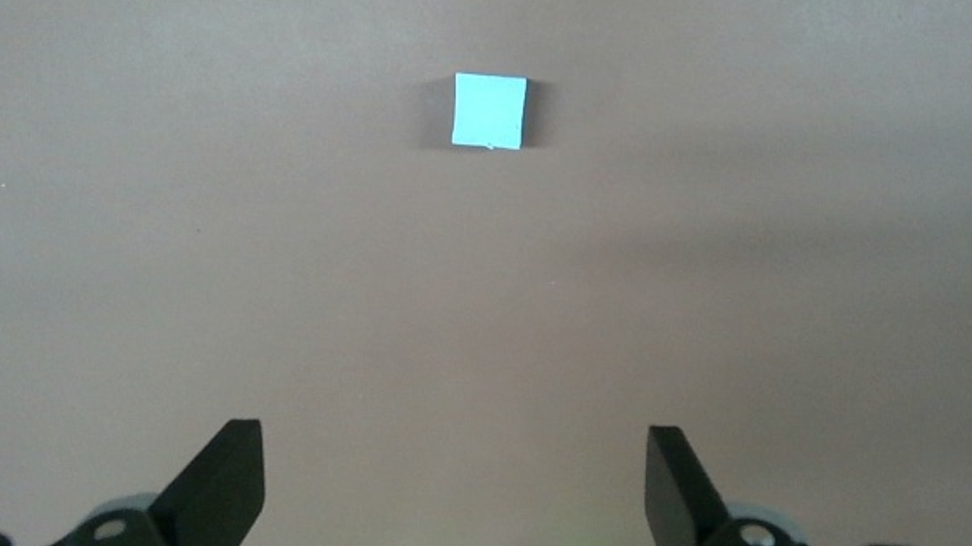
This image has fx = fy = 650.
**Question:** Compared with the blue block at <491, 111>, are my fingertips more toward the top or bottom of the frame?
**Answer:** Bottom.

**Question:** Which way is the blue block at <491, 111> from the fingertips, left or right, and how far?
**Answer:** Right 0.6 cm.

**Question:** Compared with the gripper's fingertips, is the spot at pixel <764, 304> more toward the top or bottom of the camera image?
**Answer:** Top.

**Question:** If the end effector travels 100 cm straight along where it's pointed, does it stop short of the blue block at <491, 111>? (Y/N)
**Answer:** N.

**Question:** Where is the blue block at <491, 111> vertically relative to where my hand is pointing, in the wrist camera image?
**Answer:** Up 11.8 cm.

